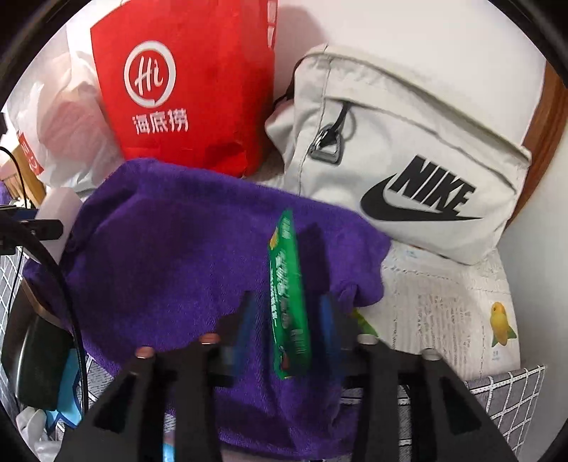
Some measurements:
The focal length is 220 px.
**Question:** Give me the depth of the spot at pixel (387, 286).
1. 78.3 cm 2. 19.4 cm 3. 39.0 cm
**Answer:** 2.

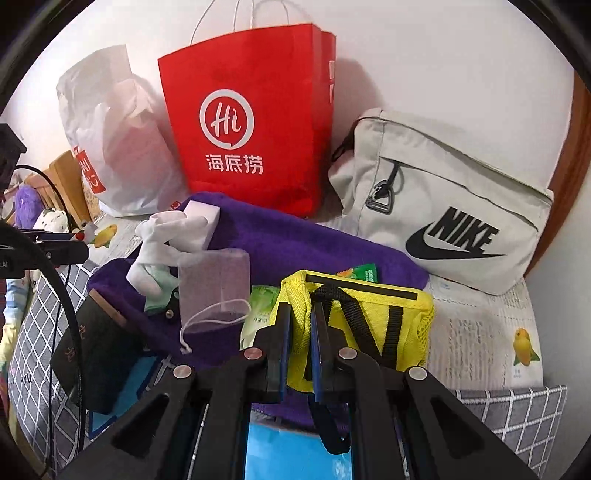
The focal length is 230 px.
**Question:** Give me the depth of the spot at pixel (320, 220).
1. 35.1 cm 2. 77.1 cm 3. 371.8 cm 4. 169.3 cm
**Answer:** 1.

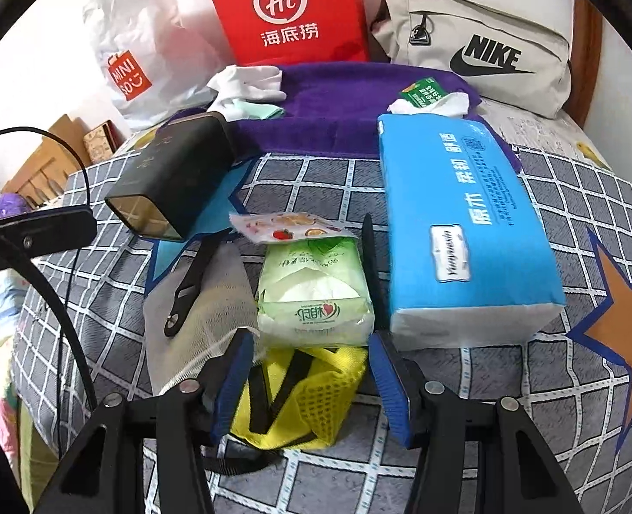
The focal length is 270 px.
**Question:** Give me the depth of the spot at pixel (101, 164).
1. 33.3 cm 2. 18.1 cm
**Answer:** 1.

